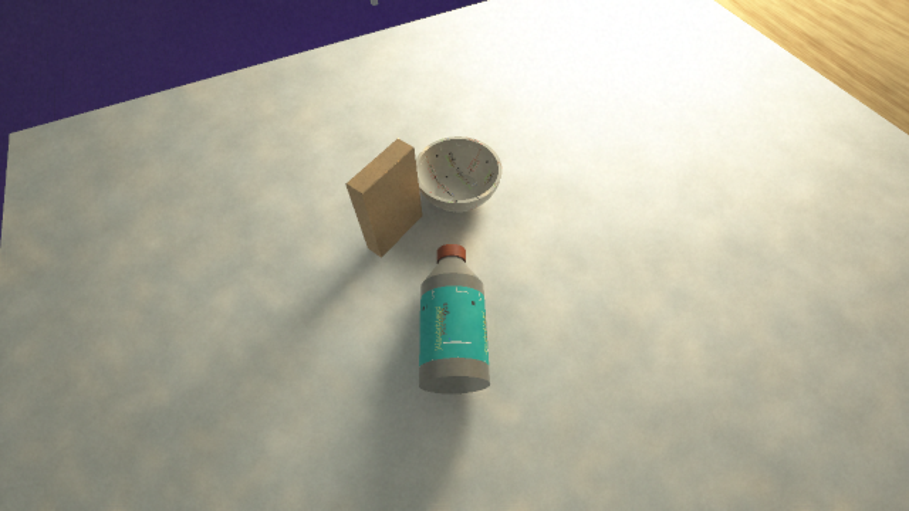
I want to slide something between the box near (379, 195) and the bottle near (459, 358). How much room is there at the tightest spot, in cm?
5.7 cm.
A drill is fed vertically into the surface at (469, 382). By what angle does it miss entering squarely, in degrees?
89°.
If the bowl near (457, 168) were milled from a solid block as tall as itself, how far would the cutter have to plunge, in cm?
4.0 cm.
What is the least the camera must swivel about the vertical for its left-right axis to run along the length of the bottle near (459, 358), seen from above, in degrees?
88°.
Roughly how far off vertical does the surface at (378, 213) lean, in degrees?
0°.
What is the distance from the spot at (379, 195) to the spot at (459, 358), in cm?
16.7 cm.
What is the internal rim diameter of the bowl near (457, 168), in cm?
9.2 cm.
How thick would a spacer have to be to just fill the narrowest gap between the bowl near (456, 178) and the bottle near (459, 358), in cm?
5.3 cm.
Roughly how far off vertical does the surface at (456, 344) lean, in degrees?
85°.
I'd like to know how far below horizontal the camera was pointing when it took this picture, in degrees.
59°.
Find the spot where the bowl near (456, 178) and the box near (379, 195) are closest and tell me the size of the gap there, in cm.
0.5 cm.
